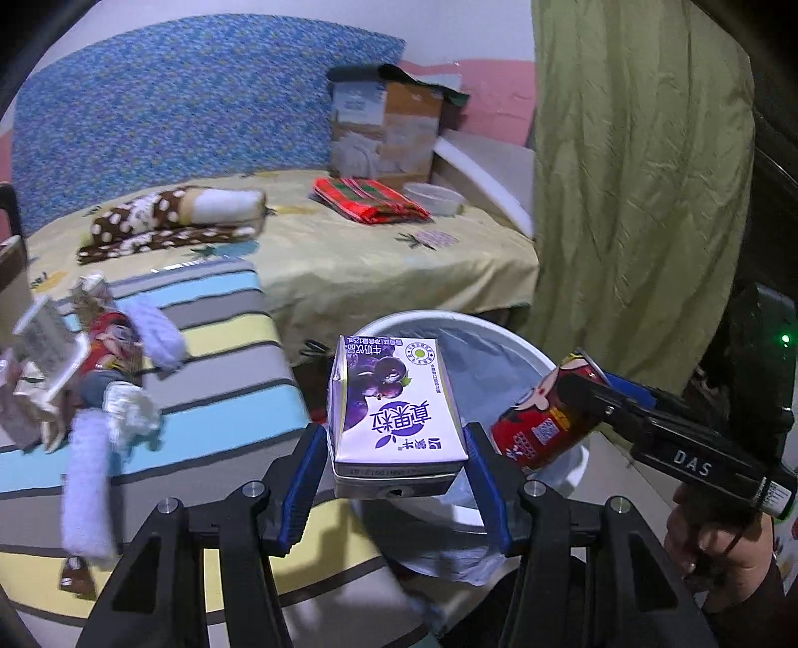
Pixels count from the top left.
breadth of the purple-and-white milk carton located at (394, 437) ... 5.1cm
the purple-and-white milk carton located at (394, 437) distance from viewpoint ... 10.9cm
